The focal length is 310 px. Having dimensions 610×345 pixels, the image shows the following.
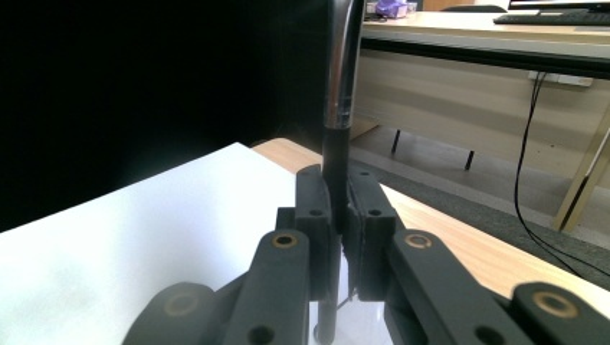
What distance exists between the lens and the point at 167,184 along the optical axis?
491mm

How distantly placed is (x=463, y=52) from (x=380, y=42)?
0.283m

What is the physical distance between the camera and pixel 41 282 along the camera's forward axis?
33.8 centimetres

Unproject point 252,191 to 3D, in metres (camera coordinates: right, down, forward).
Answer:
(-0.076, 0.031, 0.459)

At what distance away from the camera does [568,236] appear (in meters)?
1.238

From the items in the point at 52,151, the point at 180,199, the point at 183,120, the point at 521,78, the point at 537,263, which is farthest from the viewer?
the point at 521,78

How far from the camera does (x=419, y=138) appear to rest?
2041mm

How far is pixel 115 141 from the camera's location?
68.8cm

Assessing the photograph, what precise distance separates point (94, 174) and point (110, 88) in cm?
19.4

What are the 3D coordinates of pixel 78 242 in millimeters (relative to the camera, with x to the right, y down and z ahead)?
(-284, 90, 390)

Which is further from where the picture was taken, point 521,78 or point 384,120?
point 384,120

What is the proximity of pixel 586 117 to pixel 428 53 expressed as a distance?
59.9 centimetres

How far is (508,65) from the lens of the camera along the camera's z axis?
81.2 centimetres

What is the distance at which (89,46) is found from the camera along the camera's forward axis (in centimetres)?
58.7

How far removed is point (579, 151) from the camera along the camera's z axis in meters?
1.092

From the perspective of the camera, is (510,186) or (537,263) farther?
(510,186)

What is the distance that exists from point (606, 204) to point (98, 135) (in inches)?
75.46
